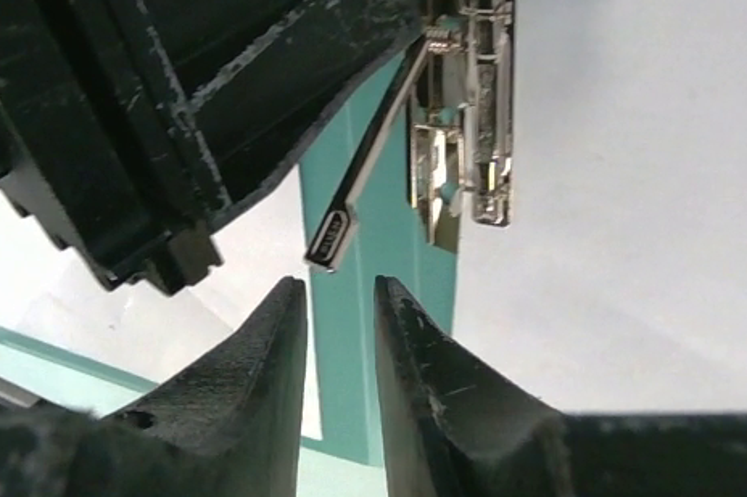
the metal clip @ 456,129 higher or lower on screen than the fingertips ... higher
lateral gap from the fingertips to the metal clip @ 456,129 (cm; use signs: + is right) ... 3.1
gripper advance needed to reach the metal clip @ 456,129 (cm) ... 5.5
